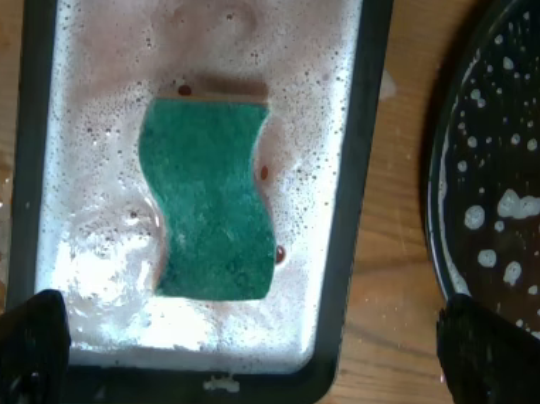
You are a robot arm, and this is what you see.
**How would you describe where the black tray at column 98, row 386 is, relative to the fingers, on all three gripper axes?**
9.1 cm left, 16.7 cm down, 10.9 cm forward.

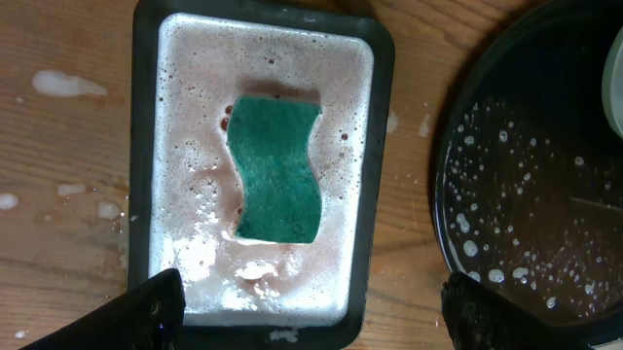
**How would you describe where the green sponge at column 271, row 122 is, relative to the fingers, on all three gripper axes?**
3.3 cm left, 0.2 cm up, 16.6 cm forward.

